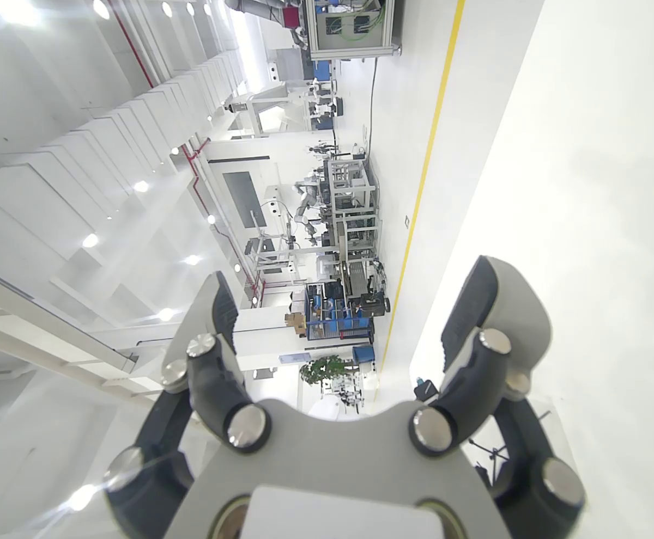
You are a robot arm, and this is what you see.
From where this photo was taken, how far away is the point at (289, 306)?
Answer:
253 inches from the camera.
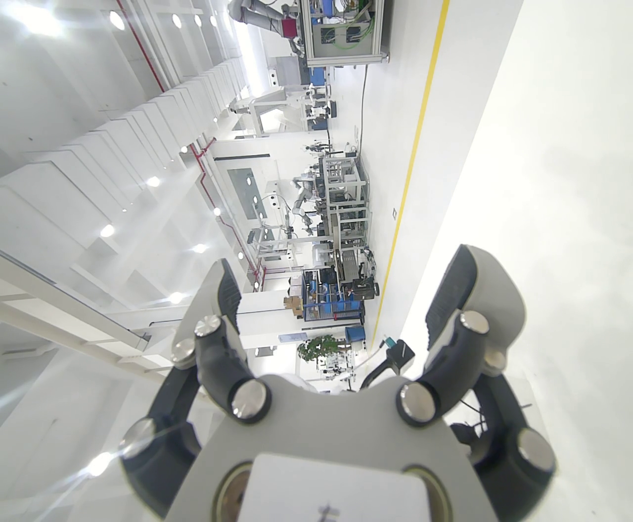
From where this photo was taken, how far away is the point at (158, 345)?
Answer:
130 inches from the camera.
